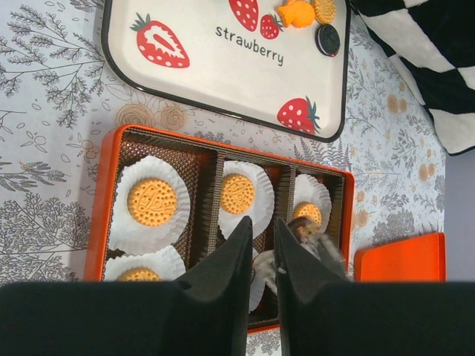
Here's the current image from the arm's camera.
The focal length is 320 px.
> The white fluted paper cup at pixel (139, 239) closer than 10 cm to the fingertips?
No.
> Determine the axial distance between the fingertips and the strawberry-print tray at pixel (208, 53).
Measured along the approach axis, the fingertips are short of the strawberry-print tray at pixel (208, 53) by 27.7 cm.
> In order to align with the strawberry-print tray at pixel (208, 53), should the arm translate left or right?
To grasp the strawberry-print tray at pixel (208, 53), the jaws have to slide left.
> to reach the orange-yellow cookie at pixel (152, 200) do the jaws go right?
No.
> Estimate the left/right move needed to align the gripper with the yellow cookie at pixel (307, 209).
In the left-right direction, the yellow cookie at pixel (307, 209) is displaced from the claw by 5.7 cm to the right.
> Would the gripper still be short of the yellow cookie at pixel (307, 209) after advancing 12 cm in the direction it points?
Yes.
